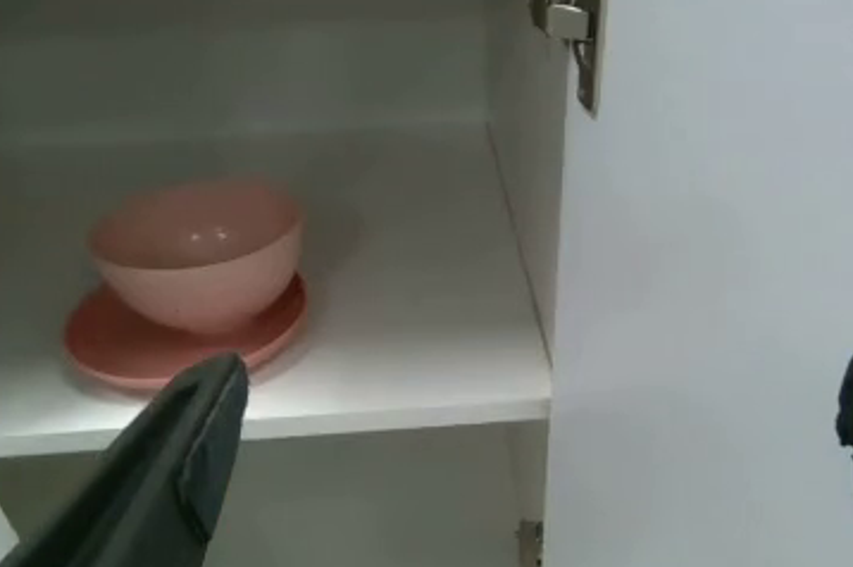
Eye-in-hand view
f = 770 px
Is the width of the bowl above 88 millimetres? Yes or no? Yes
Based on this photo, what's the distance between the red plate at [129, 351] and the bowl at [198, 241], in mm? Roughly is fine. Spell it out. One hundred seven millimetres
